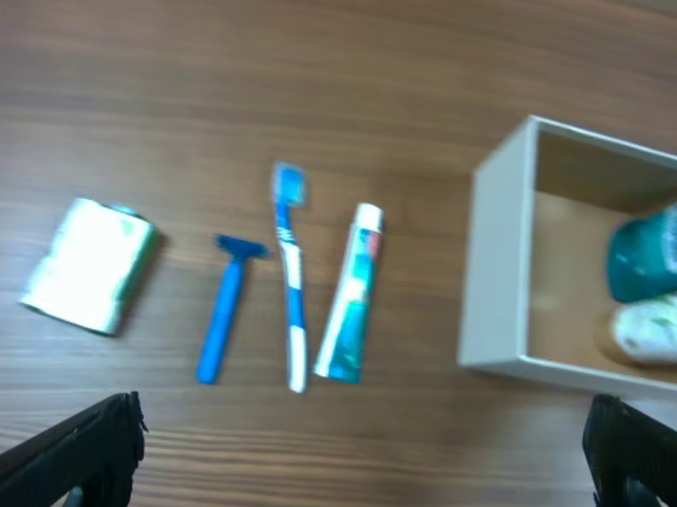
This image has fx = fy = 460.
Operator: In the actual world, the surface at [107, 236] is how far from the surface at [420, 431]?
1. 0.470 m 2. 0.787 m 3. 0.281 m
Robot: 3. 0.281 m
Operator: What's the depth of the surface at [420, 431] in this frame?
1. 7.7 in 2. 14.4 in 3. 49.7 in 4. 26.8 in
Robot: 2. 14.4 in
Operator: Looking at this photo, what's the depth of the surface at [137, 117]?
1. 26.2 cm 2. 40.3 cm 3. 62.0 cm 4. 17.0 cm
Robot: 2. 40.3 cm
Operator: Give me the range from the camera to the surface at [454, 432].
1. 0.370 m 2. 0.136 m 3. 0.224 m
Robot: 1. 0.370 m
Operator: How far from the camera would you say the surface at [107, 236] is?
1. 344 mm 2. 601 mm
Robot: 1. 344 mm
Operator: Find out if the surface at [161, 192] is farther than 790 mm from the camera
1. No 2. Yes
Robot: 1. No
